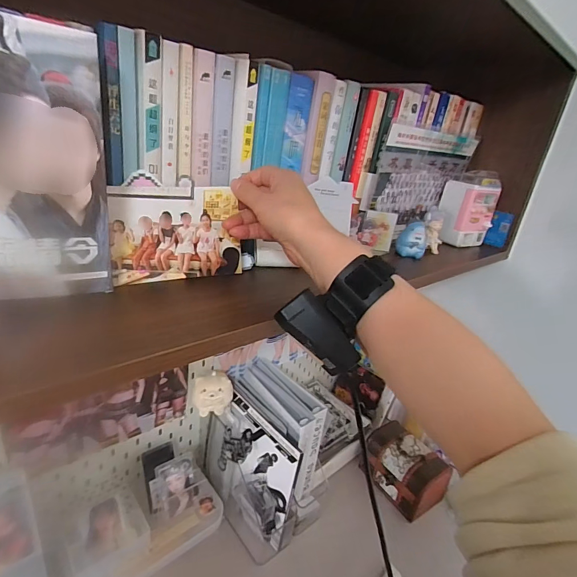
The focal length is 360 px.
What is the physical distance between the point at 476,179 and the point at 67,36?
56.5 centimetres

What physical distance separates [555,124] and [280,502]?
2.369ft

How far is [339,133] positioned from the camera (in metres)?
0.460

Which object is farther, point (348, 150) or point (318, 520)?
point (318, 520)

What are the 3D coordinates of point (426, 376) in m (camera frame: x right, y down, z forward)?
(0.095, 0.060, 0.248)

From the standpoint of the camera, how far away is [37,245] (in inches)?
10.86

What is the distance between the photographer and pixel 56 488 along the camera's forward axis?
21.24 inches

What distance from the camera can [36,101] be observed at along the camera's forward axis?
0.243 meters

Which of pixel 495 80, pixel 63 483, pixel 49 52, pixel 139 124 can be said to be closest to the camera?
pixel 49 52

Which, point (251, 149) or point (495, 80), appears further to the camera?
point (495, 80)

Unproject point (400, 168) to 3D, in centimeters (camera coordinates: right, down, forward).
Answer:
(16.4, -17.6, 52.9)

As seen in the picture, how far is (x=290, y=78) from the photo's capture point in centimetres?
39.0

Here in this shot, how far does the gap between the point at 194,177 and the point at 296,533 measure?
0.601 metres

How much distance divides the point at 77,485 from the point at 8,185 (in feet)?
1.666

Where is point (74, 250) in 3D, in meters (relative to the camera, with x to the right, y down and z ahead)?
(-0.169, -0.030, 0.287)

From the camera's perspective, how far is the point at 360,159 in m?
0.495

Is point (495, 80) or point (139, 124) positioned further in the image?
point (495, 80)

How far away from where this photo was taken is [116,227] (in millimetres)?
322

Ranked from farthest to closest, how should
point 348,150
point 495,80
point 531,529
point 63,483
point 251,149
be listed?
point 495,80
point 63,483
point 348,150
point 251,149
point 531,529

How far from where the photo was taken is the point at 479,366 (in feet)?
0.731

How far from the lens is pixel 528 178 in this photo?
58.5 cm

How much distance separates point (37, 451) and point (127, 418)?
4.63 inches

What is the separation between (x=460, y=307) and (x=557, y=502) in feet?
1.723
